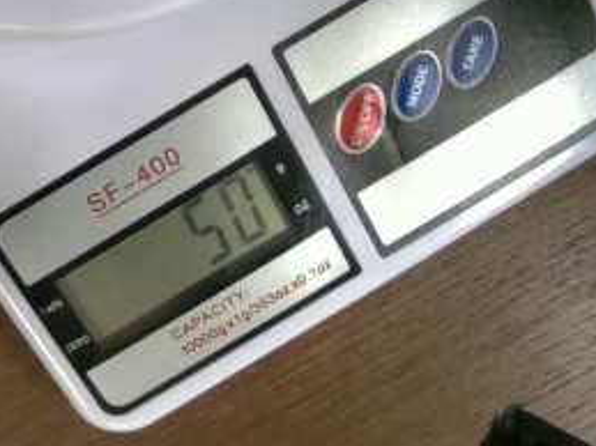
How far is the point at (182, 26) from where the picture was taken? approx. 155 mm
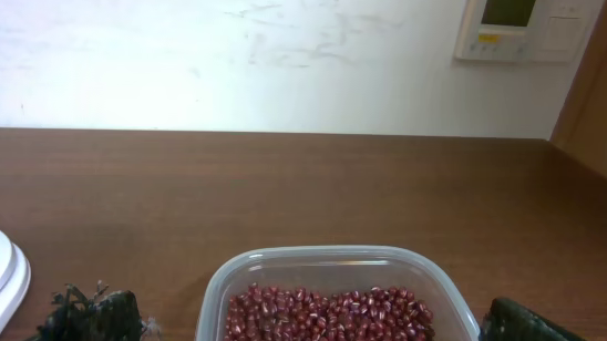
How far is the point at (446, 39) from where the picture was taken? approx. 583 mm
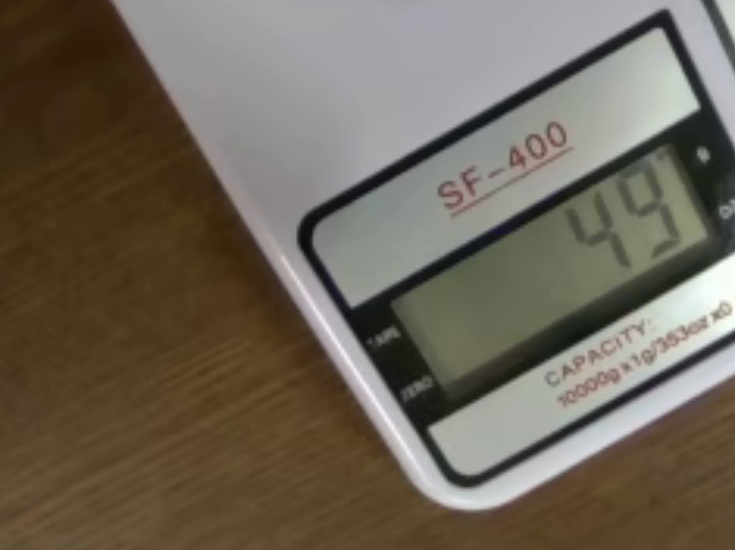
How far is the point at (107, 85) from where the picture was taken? approx. 181 mm
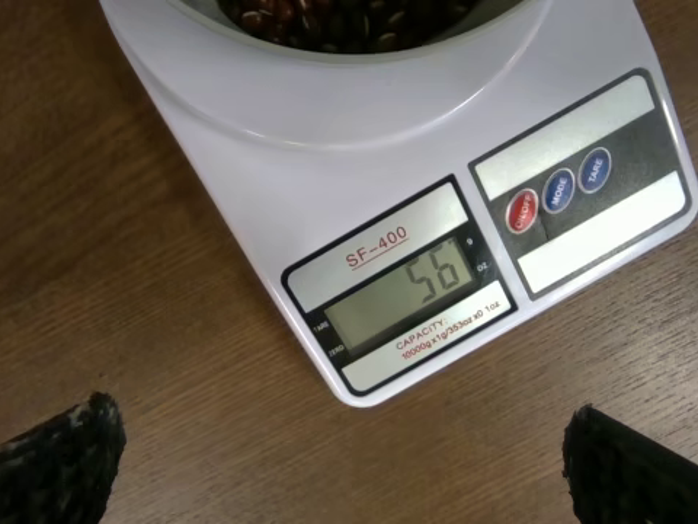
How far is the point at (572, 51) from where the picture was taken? approx. 154 mm
